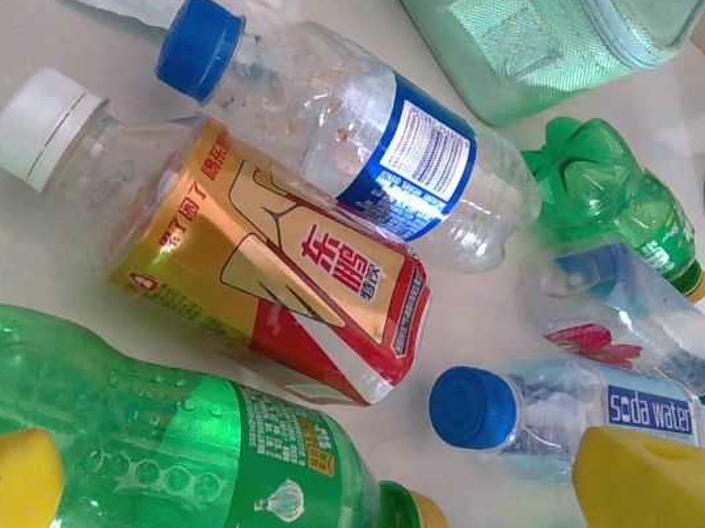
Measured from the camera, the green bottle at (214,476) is 11.7 centimeters away.
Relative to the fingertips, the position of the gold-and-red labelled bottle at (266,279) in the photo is higher.
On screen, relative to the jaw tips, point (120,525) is lower.
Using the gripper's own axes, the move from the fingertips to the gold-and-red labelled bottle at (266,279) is 1.3 centimeters left, 0.8 centimeters up and 5.3 centimeters forward.
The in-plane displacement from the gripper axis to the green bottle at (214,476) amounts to 2.3 centimeters left and 2.2 centimeters down.
